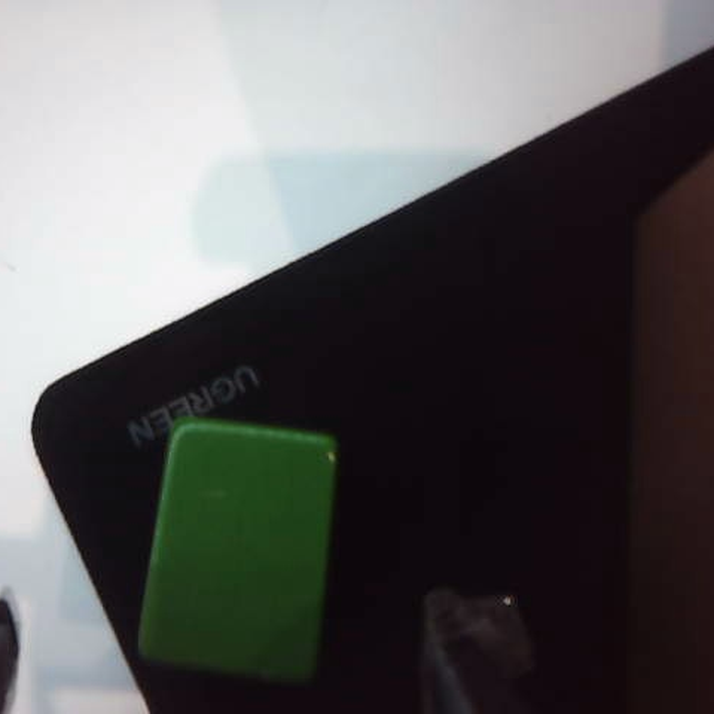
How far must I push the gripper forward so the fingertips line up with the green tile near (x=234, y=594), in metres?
The green tile near (x=234, y=594): 0.023 metres.
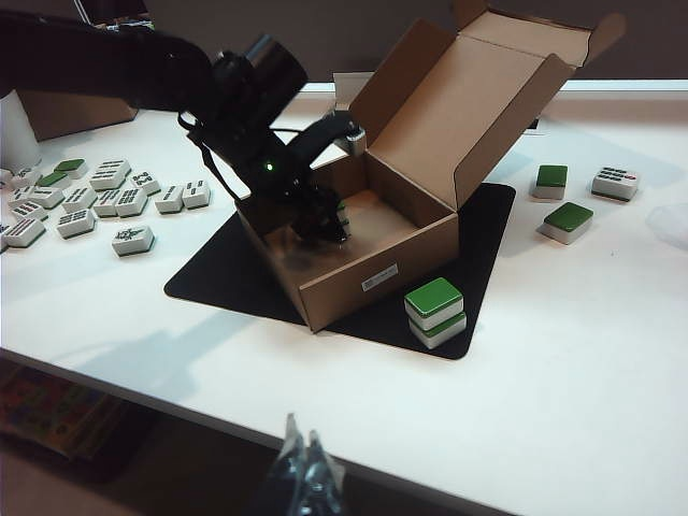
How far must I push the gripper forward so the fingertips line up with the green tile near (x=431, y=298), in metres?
The green tile near (x=431, y=298): 0.295 metres.
